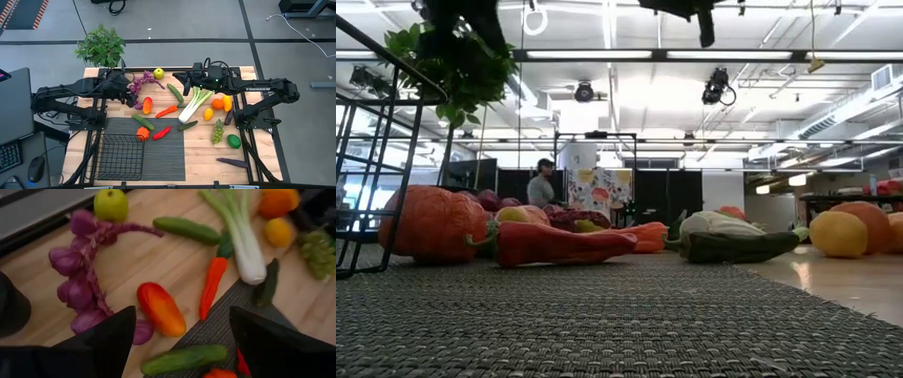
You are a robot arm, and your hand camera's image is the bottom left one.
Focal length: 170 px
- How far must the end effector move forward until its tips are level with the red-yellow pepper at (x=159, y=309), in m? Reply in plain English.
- The gripper's remaining advance to be level with the red-yellow pepper at (x=159, y=309) is 0.164m.
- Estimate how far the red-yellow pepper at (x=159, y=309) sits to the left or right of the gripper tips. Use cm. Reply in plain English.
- For the fingers to line up with the red-yellow pepper at (x=159, y=309), the hand should shift 2.7cm to the left.
